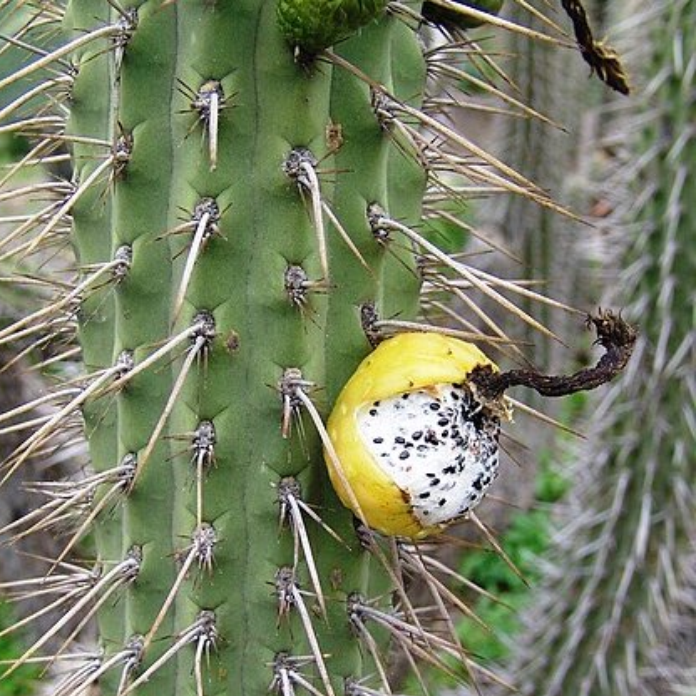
width of the yellow fruit in scene = 4 cm
camera-to-yellow fruit distance = 40 cm
